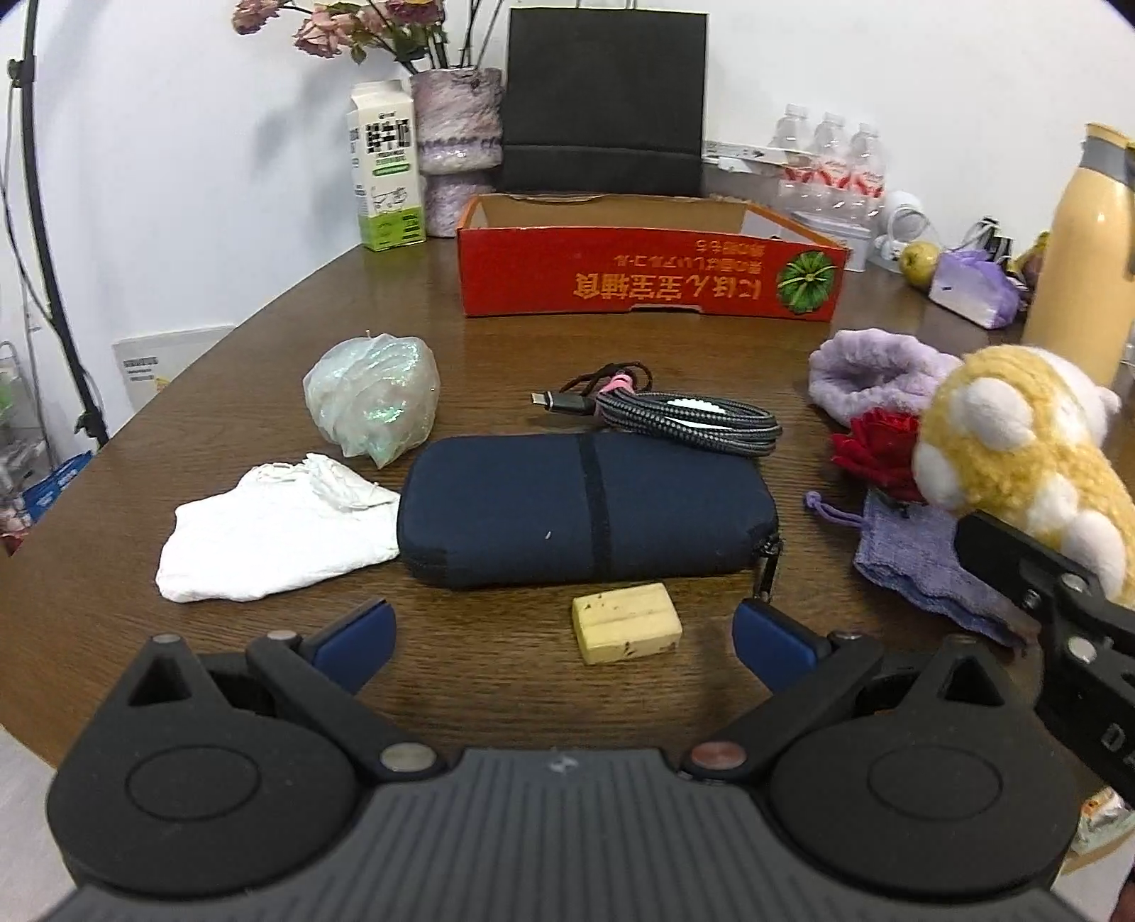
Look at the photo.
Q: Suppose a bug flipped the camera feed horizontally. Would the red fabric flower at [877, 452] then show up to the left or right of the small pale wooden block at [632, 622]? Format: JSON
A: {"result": "left"}
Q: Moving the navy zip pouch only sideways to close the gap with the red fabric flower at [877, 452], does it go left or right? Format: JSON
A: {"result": "right"}
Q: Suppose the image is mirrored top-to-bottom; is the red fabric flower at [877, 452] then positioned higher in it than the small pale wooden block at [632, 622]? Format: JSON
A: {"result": "no"}
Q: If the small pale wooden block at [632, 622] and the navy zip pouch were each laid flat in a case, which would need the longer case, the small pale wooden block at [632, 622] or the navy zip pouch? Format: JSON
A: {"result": "the navy zip pouch"}
